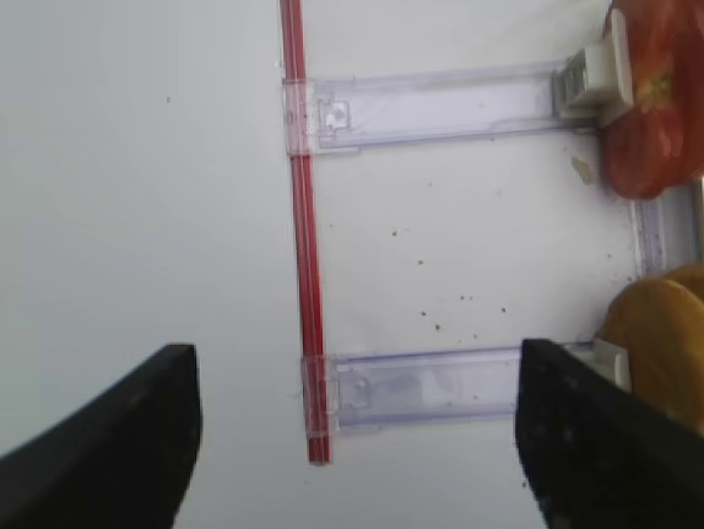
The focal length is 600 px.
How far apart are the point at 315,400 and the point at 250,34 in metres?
0.188

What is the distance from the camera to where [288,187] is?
0.302m

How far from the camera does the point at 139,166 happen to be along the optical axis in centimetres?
30.7

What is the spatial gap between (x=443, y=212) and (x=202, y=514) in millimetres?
192

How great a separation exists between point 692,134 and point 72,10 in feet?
0.979

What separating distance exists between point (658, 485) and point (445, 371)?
9.01 inches

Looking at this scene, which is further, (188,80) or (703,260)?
(188,80)

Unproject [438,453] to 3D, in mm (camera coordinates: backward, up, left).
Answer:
(-298, -92, -42)

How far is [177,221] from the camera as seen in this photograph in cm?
30.6

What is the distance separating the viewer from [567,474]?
0.098m

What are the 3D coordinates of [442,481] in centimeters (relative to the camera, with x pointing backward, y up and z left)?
(-29.9, -10.6, -4.4)

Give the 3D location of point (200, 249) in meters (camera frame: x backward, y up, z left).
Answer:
(-0.305, 0.008, 0.077)

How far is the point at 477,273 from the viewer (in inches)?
11.68

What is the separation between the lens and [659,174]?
239mm

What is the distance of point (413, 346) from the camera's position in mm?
298

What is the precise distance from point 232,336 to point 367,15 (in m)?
0.176

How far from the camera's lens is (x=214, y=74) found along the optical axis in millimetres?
306

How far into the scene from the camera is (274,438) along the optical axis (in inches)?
11.93

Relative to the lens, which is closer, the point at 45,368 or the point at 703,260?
the point at 703,260

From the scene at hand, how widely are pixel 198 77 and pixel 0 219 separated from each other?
12.5cm
